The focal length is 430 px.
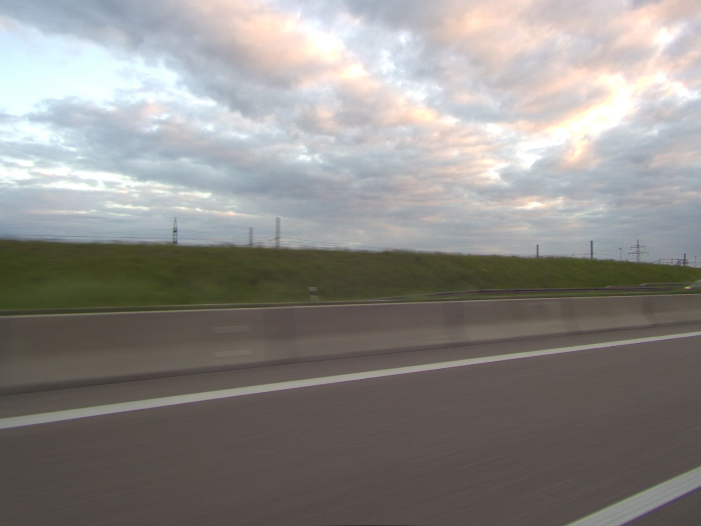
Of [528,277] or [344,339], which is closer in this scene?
[344,339]

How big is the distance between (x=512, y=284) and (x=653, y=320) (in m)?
29.2

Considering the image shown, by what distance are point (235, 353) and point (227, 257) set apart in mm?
25693

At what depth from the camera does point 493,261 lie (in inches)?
1712

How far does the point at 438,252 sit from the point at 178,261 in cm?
2464

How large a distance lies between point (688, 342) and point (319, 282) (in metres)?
23.8

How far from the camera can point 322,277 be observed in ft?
104

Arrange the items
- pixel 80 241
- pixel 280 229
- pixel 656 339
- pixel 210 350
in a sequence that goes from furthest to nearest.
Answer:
pixel 280 229, pixel 80 241, pixel 656 339, pixel 210 350

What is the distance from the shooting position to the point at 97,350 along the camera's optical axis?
561cm

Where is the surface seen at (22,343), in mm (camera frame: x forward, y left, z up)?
(5279, 3841, -911)

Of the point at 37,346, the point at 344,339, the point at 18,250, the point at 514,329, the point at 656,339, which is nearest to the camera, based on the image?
the point at 37,346

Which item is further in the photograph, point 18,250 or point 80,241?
point 80,241

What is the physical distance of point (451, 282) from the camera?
120 feet

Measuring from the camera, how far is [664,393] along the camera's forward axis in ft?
17.6

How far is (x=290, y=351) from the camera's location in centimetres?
672

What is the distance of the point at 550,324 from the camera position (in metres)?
9.59

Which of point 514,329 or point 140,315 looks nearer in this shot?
point 140,315

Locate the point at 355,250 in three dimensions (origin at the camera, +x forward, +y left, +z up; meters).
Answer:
(37.60, -0.47, 1.05)

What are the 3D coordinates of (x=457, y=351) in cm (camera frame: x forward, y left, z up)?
(805, -203, -161)

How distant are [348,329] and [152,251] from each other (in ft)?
83.8

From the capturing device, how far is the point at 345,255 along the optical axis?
1412 inches

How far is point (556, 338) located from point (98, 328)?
879 centimetres

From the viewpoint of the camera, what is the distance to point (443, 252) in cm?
4149
